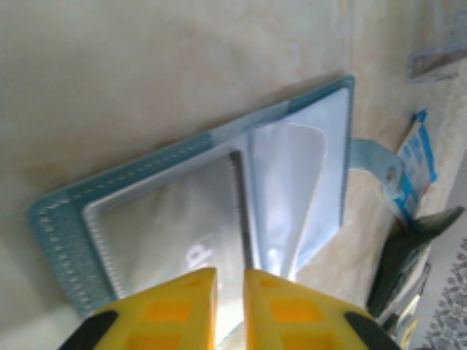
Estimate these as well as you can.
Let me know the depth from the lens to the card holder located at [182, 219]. 10.0 cm
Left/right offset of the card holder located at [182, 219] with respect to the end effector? left 1.7 cm
